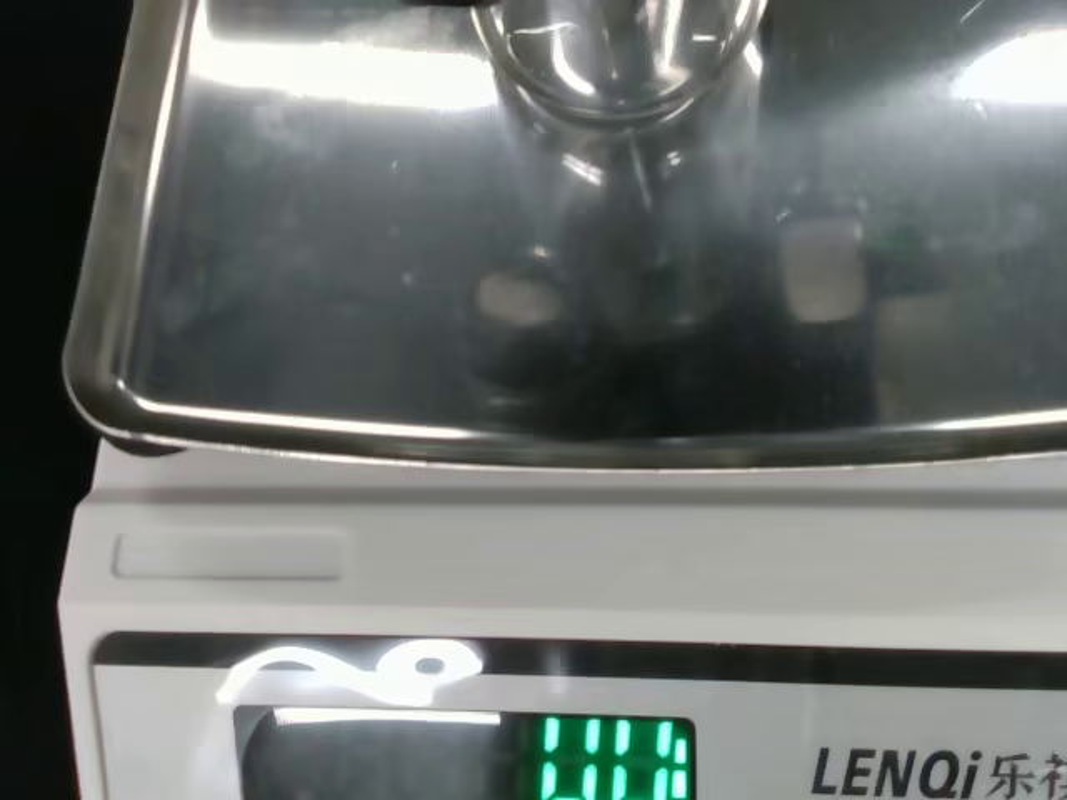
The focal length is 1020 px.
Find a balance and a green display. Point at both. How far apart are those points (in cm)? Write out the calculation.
Balance: pixel (609, 259), depth ~ 16.4 cm
Green display: pixel (594, 757), depth ~ 16.7 cm
Difference in the image plane ~ 8.1 cm
Depth difference = 16.7 - 16.4 = 0.3 cm
Distance = sqrt(difference in the image plane**2 + depth difference**2) = sqrt(8.1**2 + 0.3**2) = 8.1 cm
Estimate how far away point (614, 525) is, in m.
0.17
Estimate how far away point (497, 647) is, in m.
0.17
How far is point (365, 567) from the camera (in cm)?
17.0
